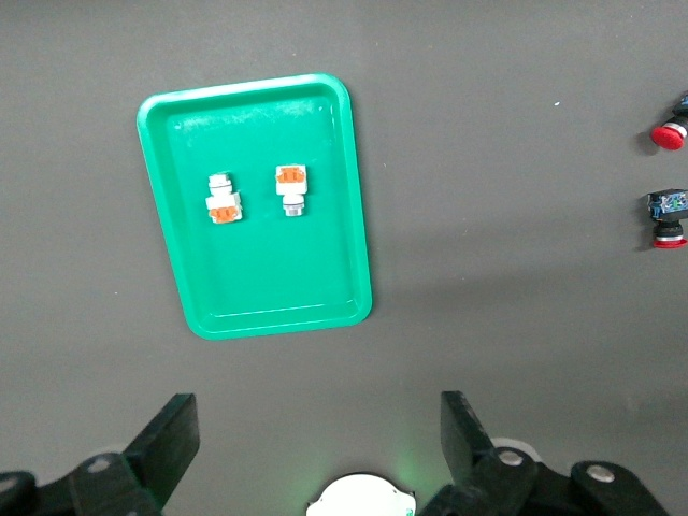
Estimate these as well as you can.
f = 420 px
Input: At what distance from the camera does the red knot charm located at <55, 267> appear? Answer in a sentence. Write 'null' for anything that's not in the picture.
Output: null
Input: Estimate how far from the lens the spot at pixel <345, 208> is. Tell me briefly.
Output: About 22 in from the camera.
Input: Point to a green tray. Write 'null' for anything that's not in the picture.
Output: <280, 269>
